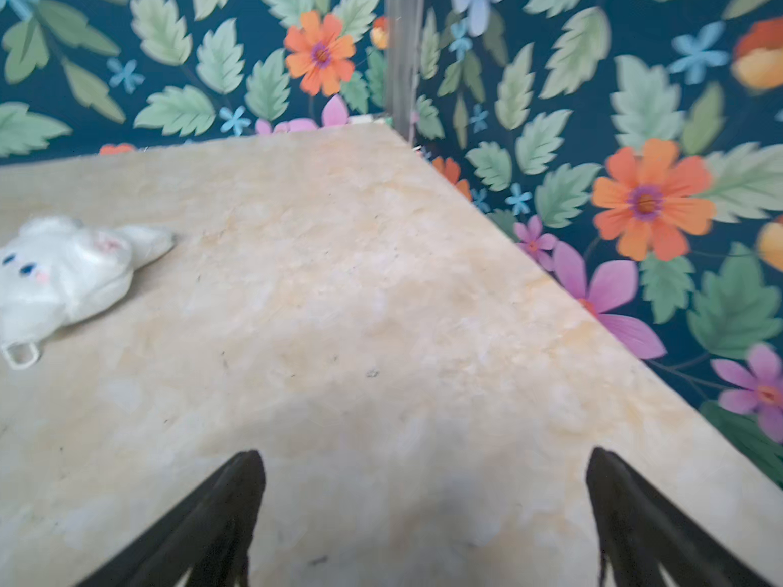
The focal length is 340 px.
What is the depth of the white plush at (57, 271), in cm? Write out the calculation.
Physical size ≈ 6.9 cm
Edge pixels: (23, 225), (91, 316)
Apparent size = √((91 − 23)² + (316 − 225)²) = 114 px
Distance from the camera = focal length × physical size ÷ apparent size = 340 × 6.9 ÷ 114 = 20.6 cm
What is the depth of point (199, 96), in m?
0.38
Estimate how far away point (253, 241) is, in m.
0.29
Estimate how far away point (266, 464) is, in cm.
17.2
